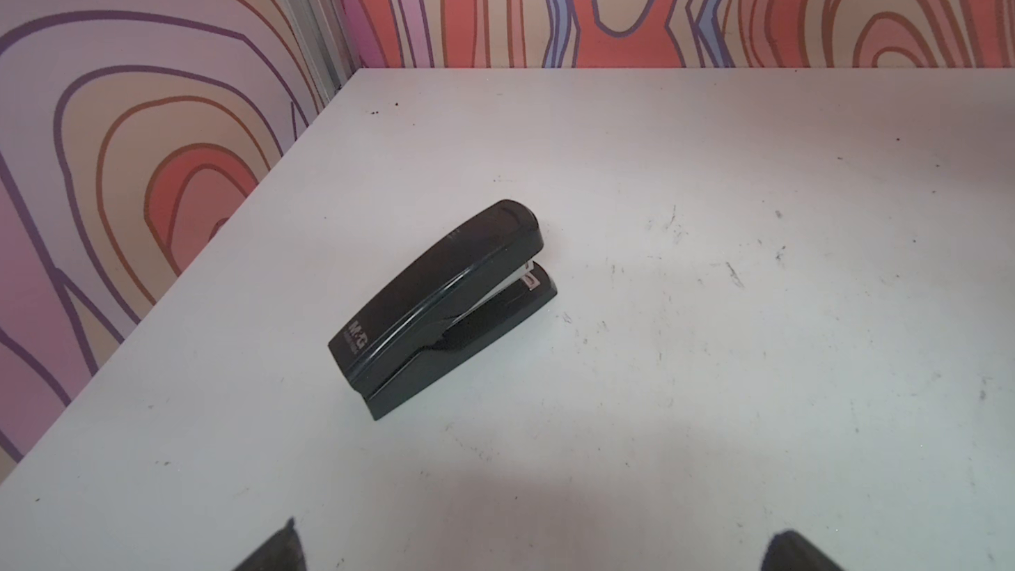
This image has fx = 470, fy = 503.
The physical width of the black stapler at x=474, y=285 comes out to 47 mm.
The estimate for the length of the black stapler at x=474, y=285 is 97 mm.
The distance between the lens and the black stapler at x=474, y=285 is 196 mm.
